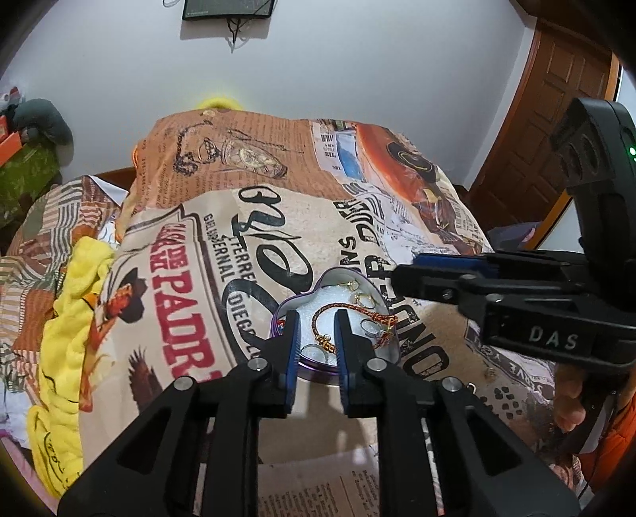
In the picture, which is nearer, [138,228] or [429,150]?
[138,228]

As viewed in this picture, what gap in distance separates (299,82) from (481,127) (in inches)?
60.85

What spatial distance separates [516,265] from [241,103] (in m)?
1.284

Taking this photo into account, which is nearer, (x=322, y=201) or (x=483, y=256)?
(x=483, y=256)

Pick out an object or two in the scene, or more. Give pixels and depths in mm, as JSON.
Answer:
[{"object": "printed blanket", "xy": [191, 255], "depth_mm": 206}]

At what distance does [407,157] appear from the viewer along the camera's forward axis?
1.965ft

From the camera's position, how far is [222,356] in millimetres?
160

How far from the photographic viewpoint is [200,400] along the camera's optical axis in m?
0.064

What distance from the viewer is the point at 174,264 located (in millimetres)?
196

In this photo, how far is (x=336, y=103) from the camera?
45.43 inches

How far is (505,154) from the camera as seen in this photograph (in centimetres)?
143.1

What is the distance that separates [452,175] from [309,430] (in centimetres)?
224.6

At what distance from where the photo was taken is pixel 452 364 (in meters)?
0.172

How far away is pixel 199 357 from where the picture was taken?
0.149 metres

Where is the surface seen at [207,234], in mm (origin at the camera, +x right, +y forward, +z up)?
(-132, 267, 25)

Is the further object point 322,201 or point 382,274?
point 322,201

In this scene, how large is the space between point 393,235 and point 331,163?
0.295 meters

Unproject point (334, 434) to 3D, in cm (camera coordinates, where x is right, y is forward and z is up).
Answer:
(1.1, 14.1, -12.7)
